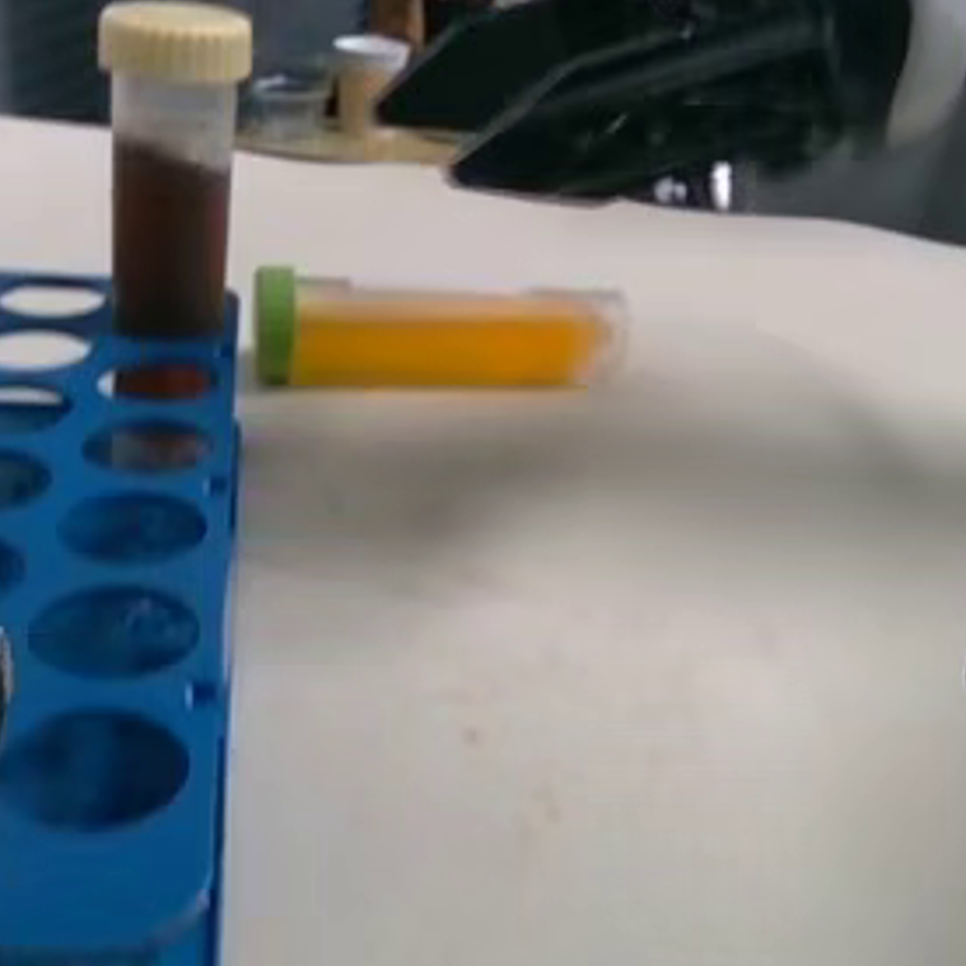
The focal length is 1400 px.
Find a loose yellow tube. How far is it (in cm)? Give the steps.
Position in the image: (435, 341)
Edges: (434, 385), (437, 291)
Span in pixels = sqrt((437 - 434)^2 + (385 - 291)^2) = 94 px
Real span ≈ 2.9 cm
Depth = focal length * real span / span in pixels = 1400 * 2.9 / 94 = 43.2 cm
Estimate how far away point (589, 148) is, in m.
0.31
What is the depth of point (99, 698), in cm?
21.6
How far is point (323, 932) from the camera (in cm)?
23.7
